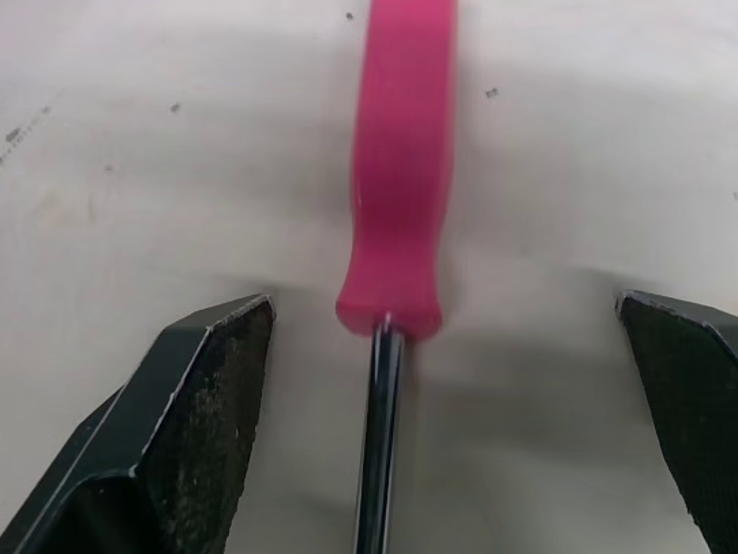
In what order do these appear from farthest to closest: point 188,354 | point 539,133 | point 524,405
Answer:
point 539,133
point 524,405
point 188,354

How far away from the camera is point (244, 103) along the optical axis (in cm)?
12.9

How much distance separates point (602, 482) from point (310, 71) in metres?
0.109

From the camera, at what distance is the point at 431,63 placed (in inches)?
4.21

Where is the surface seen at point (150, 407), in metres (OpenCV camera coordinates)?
(-0.025, 0.015, 0.062)

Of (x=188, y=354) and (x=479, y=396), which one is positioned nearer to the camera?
(x=188, y=354)

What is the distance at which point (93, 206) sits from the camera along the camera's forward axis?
0.120 meters

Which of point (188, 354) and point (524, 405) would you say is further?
point (524, 405)

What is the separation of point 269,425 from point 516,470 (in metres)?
0.043

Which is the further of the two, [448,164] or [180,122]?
[180,122]

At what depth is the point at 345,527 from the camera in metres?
0.086

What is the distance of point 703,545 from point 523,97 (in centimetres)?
9.5

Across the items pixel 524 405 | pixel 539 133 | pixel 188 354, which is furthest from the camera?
pixel 539 133

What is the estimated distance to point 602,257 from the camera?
0.104 meters

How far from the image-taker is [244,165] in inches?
4.77

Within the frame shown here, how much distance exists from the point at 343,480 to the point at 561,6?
0.126 meters

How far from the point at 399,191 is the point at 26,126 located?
96 mm

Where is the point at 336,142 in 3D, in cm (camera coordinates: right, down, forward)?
(-0.7, -3.1, 12.2)

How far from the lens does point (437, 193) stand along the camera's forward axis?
9.9 centimetres

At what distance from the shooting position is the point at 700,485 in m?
0.071

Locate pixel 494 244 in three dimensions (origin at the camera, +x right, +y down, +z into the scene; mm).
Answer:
(25, -7, 107)

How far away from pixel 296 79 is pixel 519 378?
0.286ft

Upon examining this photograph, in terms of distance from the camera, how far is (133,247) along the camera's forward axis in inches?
4.51
